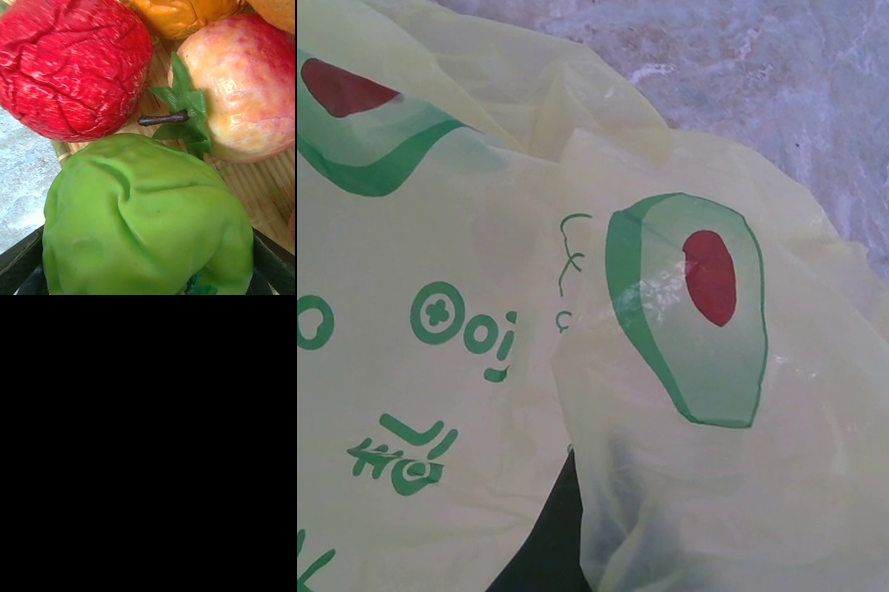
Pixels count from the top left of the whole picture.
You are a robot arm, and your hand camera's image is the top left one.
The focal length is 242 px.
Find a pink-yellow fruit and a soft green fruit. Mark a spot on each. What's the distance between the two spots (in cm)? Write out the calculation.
Pink-yellow fruit: at (254, 86), depth ≈ 7.4 cm
Soft green fruit: at (147, 227), depth ≈ 6.1 cm
Gap across the image ≈ 5.2 cm
Depth gap = 7.4 - 6.1 = 1.3 cm
Total distance = √(gap across the image² + depth gap²) = √(5.2² + 1.3²) = 5.4 cm
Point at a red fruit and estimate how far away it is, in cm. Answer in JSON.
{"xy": [67, 64], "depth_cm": 8.1}
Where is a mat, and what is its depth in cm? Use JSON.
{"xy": [276, 184], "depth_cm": 11.8}
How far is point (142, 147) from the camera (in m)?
0.081
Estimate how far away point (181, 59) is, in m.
0.088
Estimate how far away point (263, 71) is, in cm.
7.3
